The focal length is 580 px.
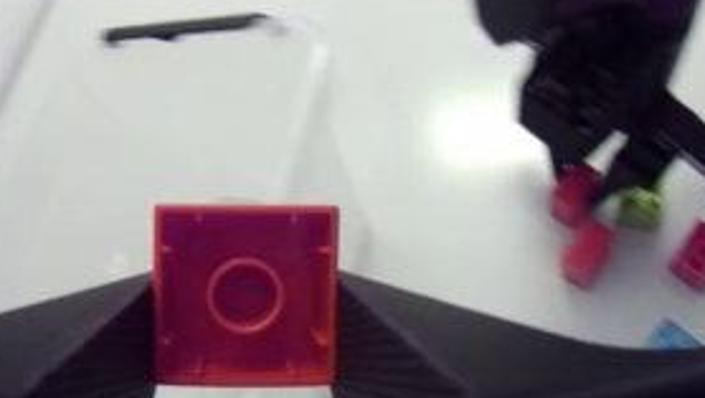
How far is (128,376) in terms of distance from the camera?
0.256ft

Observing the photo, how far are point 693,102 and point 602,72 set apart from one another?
0.203 meters

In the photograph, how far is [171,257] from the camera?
0.096m

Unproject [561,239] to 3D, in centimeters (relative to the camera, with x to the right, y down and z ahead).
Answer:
(13.8, 2.9, 36.1)

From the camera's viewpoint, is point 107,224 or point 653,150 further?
point 107,224

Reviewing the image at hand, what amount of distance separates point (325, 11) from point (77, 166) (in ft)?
0.907

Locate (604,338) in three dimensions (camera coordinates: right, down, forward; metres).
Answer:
(0.158, 0.088, 0.326)

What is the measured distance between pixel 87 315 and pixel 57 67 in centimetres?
63.6

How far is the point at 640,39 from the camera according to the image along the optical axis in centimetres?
22.4

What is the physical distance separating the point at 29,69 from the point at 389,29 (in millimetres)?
454

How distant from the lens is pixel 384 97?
0.447 meters

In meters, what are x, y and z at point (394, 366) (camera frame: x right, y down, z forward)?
(0.006, 0.021, 0.069)

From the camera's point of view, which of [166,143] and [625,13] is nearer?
[625,13]

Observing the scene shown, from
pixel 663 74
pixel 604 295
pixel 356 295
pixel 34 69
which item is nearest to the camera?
pixel 356 295

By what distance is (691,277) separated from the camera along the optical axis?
1.025 ft

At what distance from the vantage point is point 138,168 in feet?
1.606

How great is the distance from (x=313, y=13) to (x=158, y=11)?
19.6cm

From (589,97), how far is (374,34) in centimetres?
28.4

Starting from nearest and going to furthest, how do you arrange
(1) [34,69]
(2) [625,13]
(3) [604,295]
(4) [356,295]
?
(4) [356,295]
(2) [625,13]
(3) [604,295]
(1) [34,69]

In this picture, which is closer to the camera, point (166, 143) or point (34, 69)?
point (166, 143)

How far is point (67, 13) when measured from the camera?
0.645 meters

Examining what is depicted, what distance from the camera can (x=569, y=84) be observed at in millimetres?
228

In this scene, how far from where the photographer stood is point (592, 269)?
0.319m
